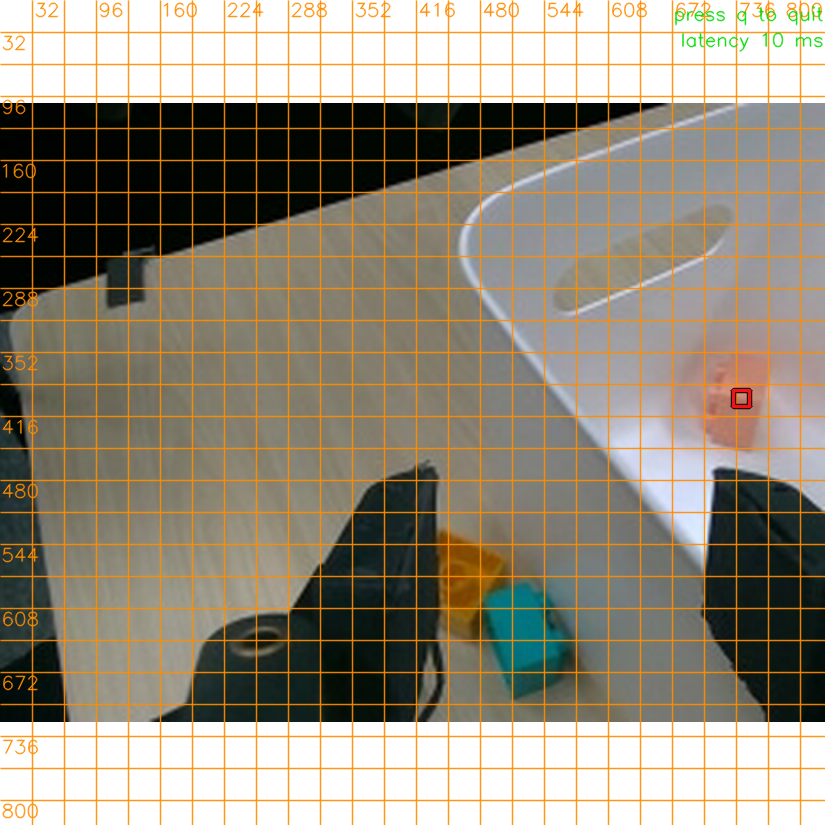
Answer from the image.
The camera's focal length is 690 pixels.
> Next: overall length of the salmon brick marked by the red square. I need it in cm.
I'd guess 4.4 centimetres.
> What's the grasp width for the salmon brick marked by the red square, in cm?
Best guess: 2.3 centimetres.
